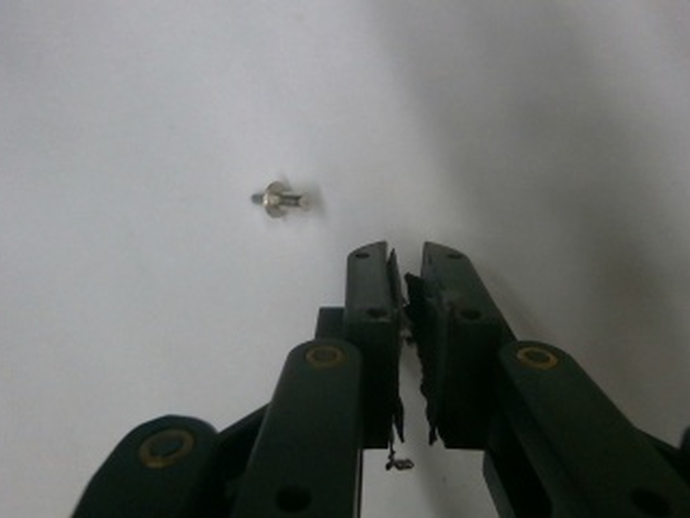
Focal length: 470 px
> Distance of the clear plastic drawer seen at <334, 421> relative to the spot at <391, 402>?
This photo doesn't show any clear plastic drawer.
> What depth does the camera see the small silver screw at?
The range from the camera to the small silver screw is 124 mm.
